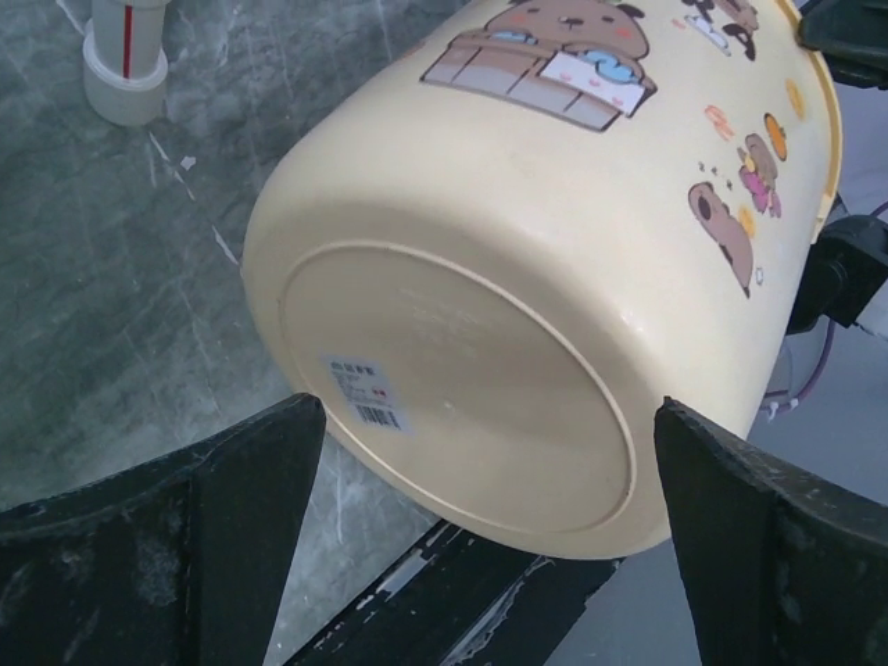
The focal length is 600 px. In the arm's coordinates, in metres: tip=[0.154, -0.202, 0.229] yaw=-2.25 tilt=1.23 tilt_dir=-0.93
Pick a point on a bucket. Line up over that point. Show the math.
Bucket: at (539, 221)
Where the gripper would land: (273, 453)
Error right in the image ≈ 0.000 m
Error up in the image ≈ 0.042 m
Image right, in the arm's axes = (cos(yaw), sin(yaw)) = (cos(-2.25), sin(-2.25)) = (-0.628, -0.778)
Image up, in the arm's axes = (-sin(yaw), cos(yaw)) = (0.778, -0.628)
Move = error right × image right + error up × image up = 0.000 × (-0.628, -0.778) + 0.042 × (0.778, -0.628) = (0.033, -0.026) m
New position = tip + move = (0.154, -0.202) + (0.033, -0.026) = (0.187, -0.228) m
Length of the move = √(0.033² + (-0.026)²) = 0.042 m
Lined up to begin with (within 0.02 m)? 0.042 ≥ 0.02, so no
